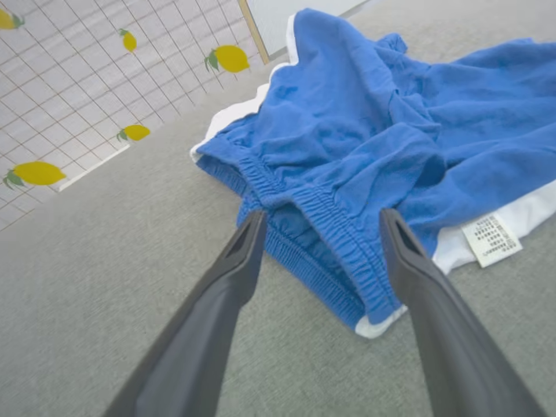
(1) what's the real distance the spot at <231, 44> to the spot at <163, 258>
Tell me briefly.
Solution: Somewhere around 0.755 m.
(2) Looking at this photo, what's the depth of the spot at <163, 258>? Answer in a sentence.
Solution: It's roughly 0.222 m from the lens.
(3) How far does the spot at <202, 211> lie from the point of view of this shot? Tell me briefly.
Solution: Somewhere near 0.236 m.
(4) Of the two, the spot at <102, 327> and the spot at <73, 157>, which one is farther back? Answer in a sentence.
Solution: The spot at <73, 157> sits farther back.
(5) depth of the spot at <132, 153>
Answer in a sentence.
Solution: It's roughly 0.343 m from the lens.
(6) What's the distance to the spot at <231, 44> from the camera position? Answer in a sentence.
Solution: It's roughly 0.790 m from the lens.
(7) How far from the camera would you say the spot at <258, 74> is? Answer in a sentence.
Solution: It's 0.375 m away.
